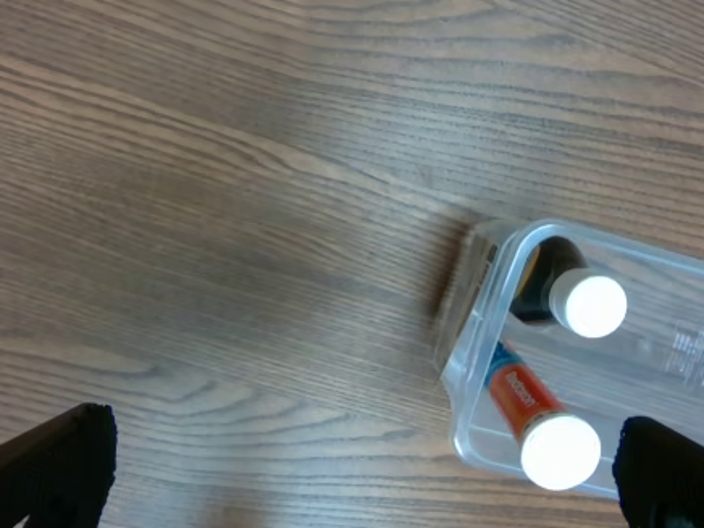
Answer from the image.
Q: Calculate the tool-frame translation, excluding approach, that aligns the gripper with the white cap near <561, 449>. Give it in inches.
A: right by 3.3in, down by 4.0in
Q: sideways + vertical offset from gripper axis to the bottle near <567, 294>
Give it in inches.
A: right by 3.7in, down by 2.1in
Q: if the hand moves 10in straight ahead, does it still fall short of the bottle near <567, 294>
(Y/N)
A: N
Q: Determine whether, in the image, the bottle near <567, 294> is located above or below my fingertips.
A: above
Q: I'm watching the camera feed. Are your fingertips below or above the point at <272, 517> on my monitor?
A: above
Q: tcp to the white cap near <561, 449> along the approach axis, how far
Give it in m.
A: approximately 0.093m
